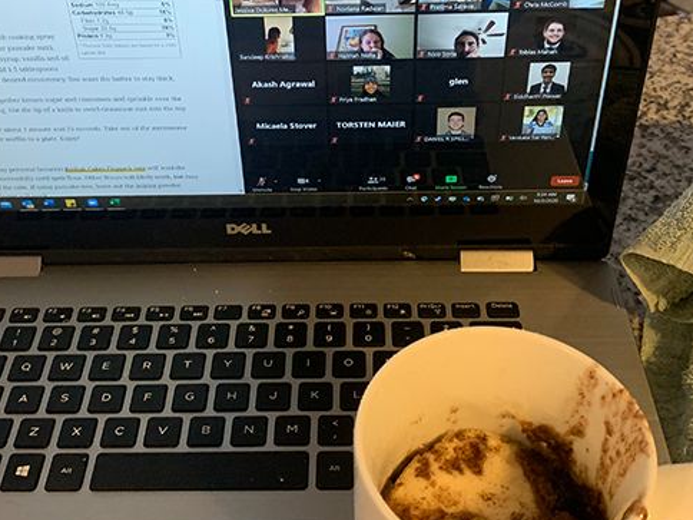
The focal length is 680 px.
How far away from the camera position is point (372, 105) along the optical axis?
1.40 ft

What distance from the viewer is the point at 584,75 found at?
1.37ft

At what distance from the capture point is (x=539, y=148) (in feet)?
1.46

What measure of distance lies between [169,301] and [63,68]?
0.17 metres

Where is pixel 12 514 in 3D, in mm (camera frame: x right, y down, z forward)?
(-180, 137, 361)

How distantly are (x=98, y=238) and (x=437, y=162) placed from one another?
25cm

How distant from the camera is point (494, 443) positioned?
0.31m

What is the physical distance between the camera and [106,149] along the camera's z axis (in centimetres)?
45

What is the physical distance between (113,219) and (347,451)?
235mm

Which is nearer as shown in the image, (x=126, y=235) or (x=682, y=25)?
(x=126, y=235)

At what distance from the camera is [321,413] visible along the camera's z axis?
0.40 metres

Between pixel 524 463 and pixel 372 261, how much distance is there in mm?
223

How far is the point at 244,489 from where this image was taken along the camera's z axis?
37 cm

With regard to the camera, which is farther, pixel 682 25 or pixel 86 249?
pixel 682 25

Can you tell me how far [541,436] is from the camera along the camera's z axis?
1.00 ft

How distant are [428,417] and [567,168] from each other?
226 mm

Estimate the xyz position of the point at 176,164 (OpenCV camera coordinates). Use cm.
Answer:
(-11, -6, 45)

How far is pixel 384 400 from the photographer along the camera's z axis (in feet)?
0.89

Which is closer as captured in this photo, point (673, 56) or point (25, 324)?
point (25, 324)

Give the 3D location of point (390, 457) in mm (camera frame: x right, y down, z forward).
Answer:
(18, 84, 289)

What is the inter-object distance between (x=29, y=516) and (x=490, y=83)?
1.19ft
